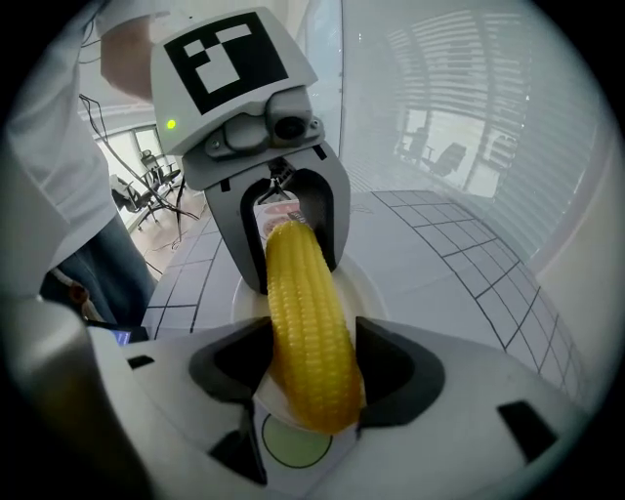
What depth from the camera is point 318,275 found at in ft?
0.315

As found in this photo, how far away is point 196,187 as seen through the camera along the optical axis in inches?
3.29

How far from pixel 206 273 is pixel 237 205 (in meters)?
0.112

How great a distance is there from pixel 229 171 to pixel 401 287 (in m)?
0.186

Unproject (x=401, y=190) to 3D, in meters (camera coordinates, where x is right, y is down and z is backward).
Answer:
(0.225, -0.140, -0.319)

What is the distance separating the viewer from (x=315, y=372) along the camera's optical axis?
6.3 cm

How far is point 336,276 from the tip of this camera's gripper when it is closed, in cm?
5.7

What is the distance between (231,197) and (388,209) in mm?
254

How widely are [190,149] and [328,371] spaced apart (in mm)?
161

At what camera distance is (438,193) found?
1.049 feet

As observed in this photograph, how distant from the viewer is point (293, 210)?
0.263 m

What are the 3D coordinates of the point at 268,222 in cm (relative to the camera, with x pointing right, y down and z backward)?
(-7.2, -4.2, -23.9)

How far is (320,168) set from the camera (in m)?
0.111

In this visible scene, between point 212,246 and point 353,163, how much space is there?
2.801 feet

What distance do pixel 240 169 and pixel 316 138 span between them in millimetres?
63

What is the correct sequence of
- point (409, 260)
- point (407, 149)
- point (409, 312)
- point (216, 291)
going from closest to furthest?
point (409, 312) < point (216, 291) < point (409, 260) < point (407, 149)

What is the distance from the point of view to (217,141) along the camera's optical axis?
75mm

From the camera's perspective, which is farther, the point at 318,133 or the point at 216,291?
the point at 216,291

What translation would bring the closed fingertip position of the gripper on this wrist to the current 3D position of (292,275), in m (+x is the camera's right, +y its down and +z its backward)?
(-0.005, -0.034, 0.009)

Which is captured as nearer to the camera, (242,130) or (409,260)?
(242,130)

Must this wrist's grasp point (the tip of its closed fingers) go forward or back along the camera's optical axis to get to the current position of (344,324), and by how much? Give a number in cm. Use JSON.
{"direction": "back", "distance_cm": 2.6}

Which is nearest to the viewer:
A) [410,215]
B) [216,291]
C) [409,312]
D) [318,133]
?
[318,133]

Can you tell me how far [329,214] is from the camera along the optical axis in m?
0.127

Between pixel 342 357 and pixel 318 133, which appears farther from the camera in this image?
pixel 318 133

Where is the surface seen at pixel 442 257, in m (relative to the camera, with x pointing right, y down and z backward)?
(0.179, 0.014, -0.161)

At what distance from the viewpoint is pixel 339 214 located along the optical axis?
12.8cm

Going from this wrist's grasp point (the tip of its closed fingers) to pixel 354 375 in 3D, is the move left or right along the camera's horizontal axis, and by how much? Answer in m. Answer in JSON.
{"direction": "right", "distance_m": 0.030}
